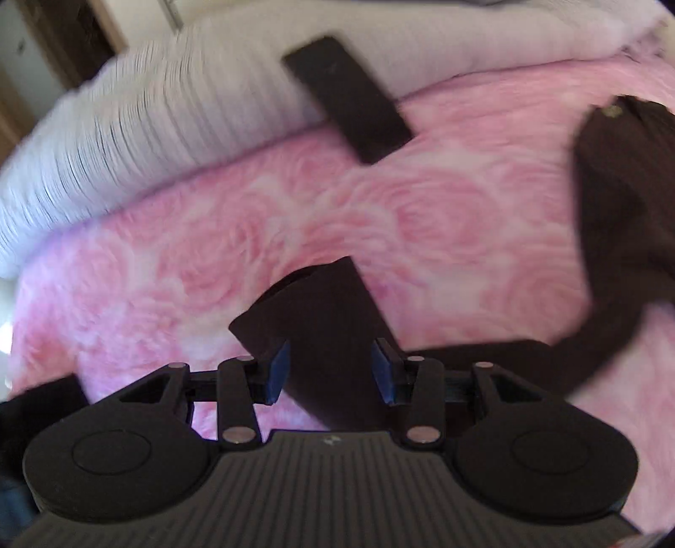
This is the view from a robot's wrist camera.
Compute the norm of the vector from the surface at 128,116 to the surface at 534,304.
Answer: ~42.5cm
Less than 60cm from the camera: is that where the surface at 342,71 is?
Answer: yes
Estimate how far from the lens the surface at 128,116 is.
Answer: The surface at 128,116 sits about 27.4cm away.
